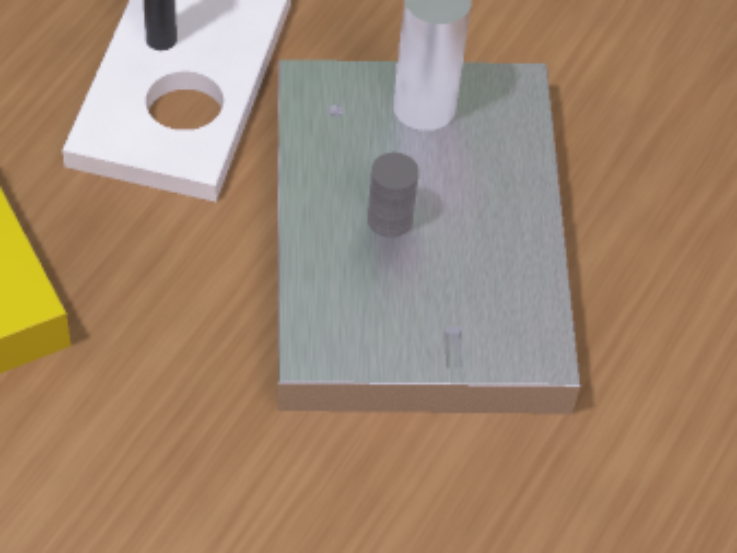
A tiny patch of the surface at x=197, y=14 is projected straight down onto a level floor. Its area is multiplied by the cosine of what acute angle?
0°.
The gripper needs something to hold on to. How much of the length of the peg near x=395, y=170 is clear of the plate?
1.1 inches.
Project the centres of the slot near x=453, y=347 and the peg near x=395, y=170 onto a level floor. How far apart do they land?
2.4 inches.
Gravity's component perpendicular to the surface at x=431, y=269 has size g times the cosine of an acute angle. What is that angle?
0°.
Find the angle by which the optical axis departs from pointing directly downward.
36°.
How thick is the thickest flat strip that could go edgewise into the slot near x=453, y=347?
0.2 inches.
